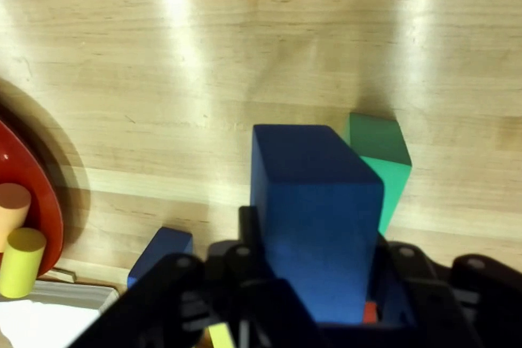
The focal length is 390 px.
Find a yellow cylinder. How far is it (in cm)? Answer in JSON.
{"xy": [23, 254], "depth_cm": 40.1}
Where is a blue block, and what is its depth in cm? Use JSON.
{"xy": [317, 187], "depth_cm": 12.3}
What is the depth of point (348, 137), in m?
0.27
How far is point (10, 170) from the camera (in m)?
0.41
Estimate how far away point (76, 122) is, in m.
0.36
